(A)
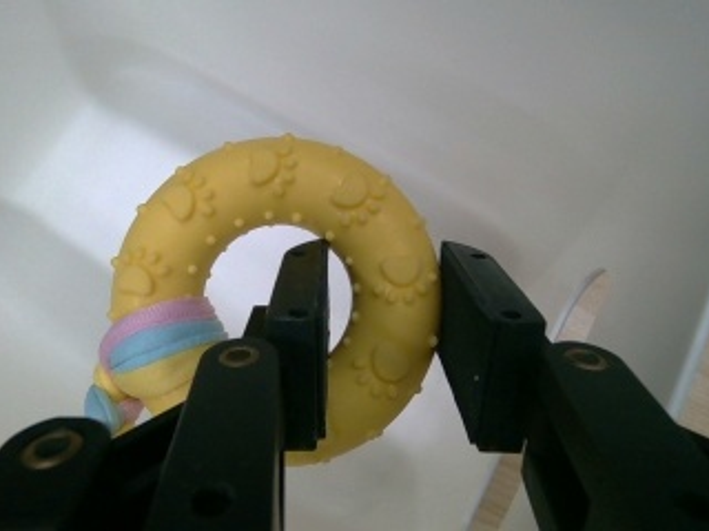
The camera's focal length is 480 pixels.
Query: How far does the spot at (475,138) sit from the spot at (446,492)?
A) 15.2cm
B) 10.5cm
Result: A
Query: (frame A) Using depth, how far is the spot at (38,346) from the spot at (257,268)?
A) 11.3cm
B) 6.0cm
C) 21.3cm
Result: A
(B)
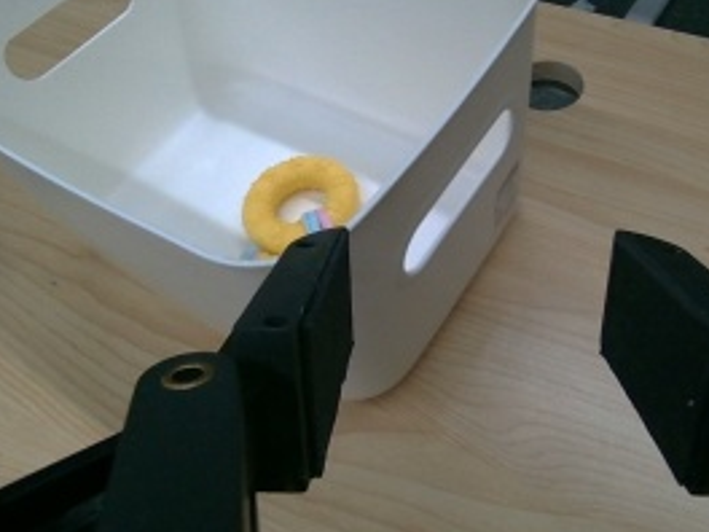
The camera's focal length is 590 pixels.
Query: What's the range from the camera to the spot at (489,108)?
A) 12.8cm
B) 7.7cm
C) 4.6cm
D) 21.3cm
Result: D
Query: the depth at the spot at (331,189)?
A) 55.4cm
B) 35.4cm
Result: B
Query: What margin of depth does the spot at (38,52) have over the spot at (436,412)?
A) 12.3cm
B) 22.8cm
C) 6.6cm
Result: B
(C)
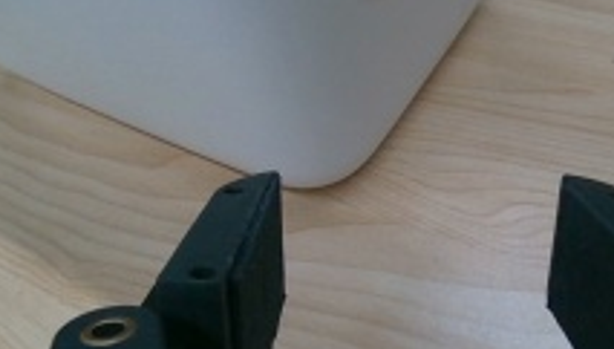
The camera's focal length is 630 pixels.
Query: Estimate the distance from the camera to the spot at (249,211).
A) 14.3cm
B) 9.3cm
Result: B
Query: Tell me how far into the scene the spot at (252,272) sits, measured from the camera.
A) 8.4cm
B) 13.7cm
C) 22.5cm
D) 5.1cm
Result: A
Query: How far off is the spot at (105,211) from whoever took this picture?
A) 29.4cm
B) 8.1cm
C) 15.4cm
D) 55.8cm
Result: A
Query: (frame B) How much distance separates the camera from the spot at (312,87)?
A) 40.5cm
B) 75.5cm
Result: A
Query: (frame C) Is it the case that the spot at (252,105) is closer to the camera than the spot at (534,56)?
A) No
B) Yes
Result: B
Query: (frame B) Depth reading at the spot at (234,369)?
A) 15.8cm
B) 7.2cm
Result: B
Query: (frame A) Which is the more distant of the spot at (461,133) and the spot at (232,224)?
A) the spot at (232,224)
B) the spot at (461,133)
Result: B
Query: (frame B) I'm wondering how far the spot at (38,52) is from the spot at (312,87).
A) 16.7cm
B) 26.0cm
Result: B
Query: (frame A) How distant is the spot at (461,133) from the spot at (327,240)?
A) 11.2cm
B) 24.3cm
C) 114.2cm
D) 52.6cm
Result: A
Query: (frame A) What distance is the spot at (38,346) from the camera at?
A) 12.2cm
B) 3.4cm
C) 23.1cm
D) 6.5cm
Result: C
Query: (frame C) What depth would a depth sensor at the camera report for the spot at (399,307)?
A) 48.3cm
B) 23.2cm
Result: B
